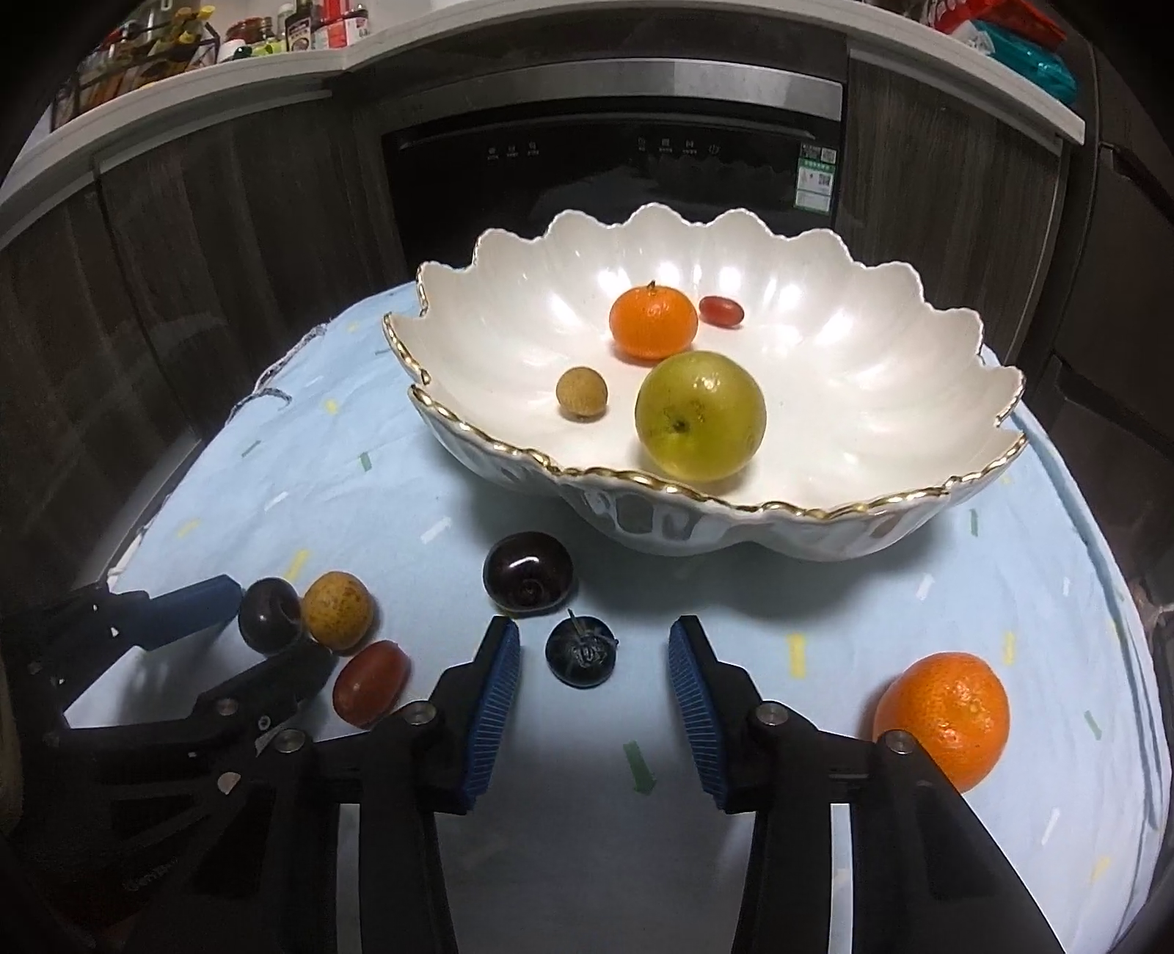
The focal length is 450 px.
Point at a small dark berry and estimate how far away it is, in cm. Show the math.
Location: (581, 653)
Opposite edges: (545, 645), (616, 658)
Span in pixels = √((616 − 545)² + (658 − 645)²) = 72 px
Actual span ≈ 2.1 cm
Depth = focal length × actual span ÷ span in pixels = 450 × 2.1 ÷ 72 = 13.1 cm
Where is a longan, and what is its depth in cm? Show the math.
Location: (581, 393)
Opposite edges: (581, 366), (581, 421)
Span in pixels = 421 − 366 = 55 px
Actual span ≈ 2.4 cm
Depth = focal length × actual span ÷ span in pixels = 450 × 2.4 ÷ 55 = 19.6 cm
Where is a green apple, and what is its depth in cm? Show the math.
Location: (699, 414)
Opposite edges: (657, 365), (743, 467)
Span in pixels = √((743 − 657)² + (467 − 365)²) = 133 px
Actual span ≈ 4.6 cm
Depth = focal length × actual span ÷ span in pixels = 450 × 4.6 ÷ 133 = 15.6 cm
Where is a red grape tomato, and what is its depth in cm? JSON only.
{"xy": [720, 310], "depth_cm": 25.0}
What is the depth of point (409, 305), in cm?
32.3
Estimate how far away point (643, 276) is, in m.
0.271
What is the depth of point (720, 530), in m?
0.097
